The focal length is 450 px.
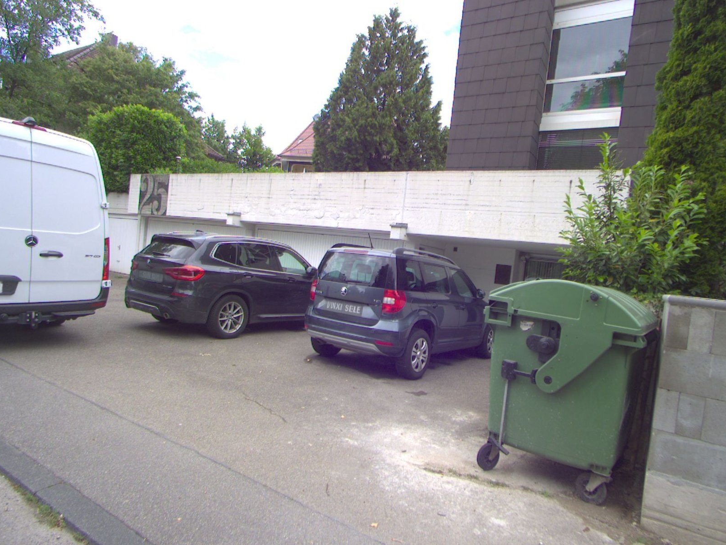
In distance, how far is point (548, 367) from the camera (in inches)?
116

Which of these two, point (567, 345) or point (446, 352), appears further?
point (446, 352)

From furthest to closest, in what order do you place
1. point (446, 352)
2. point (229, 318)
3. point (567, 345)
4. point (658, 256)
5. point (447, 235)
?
point (447, 235)
point (229, 318)
point (446, 352)
point (658, 256)
point (567, 345)

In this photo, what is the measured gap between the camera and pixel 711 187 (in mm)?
4123

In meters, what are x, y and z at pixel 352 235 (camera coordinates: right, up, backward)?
(-0.24, 0.90, -11.43)

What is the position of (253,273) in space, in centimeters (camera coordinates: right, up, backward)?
(-185, -1, -769)

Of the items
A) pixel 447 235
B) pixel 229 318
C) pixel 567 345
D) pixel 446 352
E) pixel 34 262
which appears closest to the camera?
pixel 567 345

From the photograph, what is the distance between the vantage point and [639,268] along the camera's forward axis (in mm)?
4181

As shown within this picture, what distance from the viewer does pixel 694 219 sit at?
415 cm

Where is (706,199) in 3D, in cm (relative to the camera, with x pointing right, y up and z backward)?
(305, 62, -384)

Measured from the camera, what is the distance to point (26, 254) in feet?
17.9

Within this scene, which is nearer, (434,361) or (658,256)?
(658,256)

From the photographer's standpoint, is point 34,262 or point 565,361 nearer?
point 565,361

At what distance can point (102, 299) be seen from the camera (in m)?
6.19

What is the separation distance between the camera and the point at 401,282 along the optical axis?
18.3 feet

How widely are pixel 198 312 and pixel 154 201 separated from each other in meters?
9.76

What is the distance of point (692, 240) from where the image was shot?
13.5 ft

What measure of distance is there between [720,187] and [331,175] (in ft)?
27.3

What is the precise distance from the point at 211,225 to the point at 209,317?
26.6ft

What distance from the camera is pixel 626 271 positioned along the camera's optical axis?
4131 mm

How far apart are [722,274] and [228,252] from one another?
786cm

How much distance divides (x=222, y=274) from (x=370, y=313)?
2806 millimetres

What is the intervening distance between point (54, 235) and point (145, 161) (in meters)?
11.5
